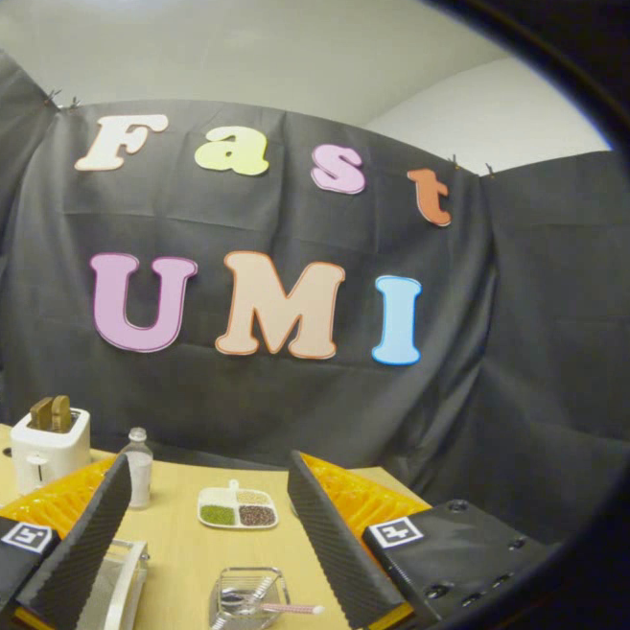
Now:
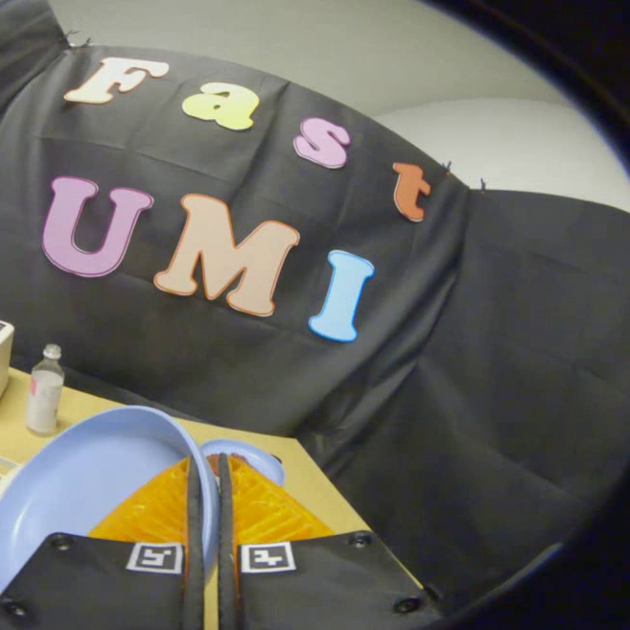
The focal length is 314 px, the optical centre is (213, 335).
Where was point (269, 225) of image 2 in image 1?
[313, 267]
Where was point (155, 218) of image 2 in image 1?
[202, 282]
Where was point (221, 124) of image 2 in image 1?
[239, 171]
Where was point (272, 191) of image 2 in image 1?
[306, 231]
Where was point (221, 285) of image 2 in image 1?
[281, 337]
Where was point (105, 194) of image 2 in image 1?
[148, 266]
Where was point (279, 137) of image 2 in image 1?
[297, 174]
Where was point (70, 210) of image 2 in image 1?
[116, 287]
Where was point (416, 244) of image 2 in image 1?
[452, 248]
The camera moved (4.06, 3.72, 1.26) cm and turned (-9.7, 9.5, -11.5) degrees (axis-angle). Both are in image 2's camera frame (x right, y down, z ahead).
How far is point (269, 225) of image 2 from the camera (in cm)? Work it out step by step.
Match in image 1: (313, 267)
Lens distortion: too large to triangulate
Depth by eye ≈ 84.0 cm
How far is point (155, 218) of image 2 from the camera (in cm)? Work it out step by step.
Match in image 1: (202, 282)
Lens distortion: too large to triangulate
Depth by eye ≈ 80.1 cm
